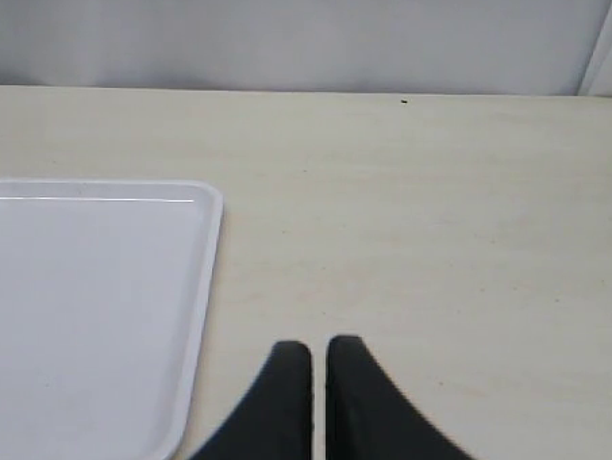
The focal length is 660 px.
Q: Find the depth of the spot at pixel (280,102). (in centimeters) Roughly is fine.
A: 66 cm
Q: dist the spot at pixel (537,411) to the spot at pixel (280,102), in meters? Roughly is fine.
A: 0.41 m
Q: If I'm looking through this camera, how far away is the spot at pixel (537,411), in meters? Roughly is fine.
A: 0.35 m
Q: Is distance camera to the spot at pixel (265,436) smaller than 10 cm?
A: yes
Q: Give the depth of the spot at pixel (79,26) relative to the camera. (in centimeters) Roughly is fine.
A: 65 cm
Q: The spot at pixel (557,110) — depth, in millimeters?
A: 655 mm
